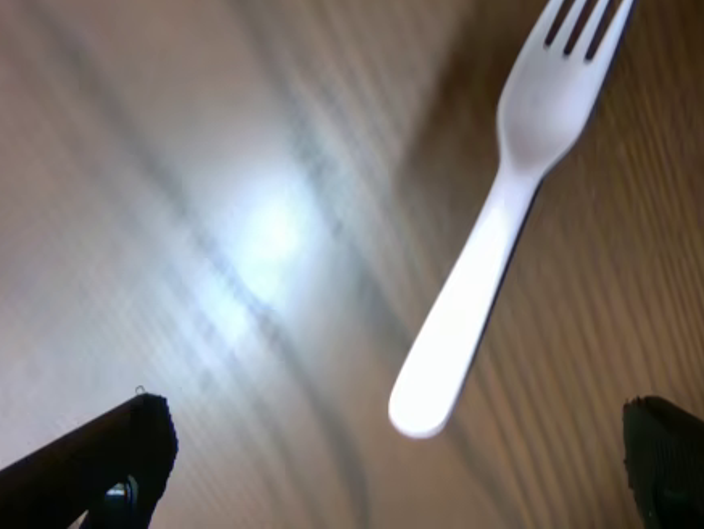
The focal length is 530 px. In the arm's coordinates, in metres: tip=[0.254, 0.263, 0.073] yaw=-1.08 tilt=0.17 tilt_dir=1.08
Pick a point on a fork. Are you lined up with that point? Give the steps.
Fork: at (554, 83)
Going straight down, the gripper lands at: (414, 262)
Offset right in the picture ≈ 0.039 m
Offset up in the picture ≈ 0.058 m
Picture right, in the arm's axes = (cos(yaw), sin(yaw)) = (cos(-1.08), sin(-1.08)) = (0.471, -0.882)
Picture up, in the arm's axes = (-sin(yaw), cos(yaw)) = (0.882, 0.471)
Move = offset right × picture right + offset up × picture up = 0.039 × (0.471, -0.882) + 0.058 × (0.882, 0.471) = (0.070, -0.007) m
New position = tip + move = (0.254, 0.263) + (0.070, -0.007) = (0.324, 0.256) m
Distance to move = √(0.070² + (-0.007)²) = 0.070 m
Lined up (within 0.02 m)? 0.070 ≥ 0.02, so no
